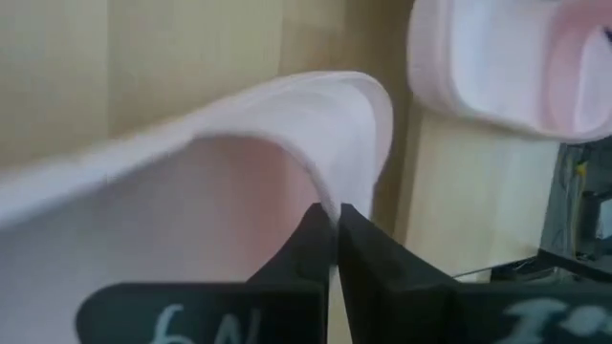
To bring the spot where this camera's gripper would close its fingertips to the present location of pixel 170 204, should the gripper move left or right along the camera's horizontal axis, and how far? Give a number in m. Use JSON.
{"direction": "left", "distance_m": 0.080}

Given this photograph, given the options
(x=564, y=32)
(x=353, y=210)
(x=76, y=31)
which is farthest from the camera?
(x=564, y=32)

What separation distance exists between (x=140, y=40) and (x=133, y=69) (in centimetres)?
1.5

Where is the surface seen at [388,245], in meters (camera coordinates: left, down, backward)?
(-0.019, 0.018, -0.073)

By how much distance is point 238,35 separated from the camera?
0.596 ft

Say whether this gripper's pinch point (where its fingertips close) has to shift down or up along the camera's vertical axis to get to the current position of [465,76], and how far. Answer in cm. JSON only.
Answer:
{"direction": "up", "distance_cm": 6.7}

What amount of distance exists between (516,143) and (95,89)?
30.4 centimetres

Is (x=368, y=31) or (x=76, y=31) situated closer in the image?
(x=76, y=31)

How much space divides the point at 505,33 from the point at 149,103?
20.3 centimetres

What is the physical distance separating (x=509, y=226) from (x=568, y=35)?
0.157 m

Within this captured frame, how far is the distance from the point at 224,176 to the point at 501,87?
16.7 centimetres

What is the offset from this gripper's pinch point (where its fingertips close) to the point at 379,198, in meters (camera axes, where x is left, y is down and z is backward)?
(-0.047, 0.003, -0.138)

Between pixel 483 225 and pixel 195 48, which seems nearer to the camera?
pixel 195 48

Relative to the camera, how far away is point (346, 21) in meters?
0.215

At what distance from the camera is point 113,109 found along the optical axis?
6.22 inches

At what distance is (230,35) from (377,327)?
17.1 cm

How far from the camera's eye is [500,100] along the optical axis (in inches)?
7.20

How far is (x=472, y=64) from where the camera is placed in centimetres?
16.2

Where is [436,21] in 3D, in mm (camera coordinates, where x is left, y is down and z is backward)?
(-68, -78, -160)

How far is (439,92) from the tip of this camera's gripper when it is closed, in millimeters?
102

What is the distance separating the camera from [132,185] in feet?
0.506

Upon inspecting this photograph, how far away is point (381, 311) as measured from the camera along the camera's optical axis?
6.2 centimetres

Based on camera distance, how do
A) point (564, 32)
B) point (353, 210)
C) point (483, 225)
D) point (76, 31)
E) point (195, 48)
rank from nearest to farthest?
point (353, 210), point (76, 31), point (195, 48), point (564, 32), point (483, 225)

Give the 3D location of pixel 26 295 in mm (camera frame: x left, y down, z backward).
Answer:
(134, 60, -148)

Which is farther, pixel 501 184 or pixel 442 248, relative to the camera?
pixel 501 184

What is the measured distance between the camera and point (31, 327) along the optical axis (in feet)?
0.495

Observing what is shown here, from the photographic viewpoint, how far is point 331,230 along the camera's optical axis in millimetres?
84
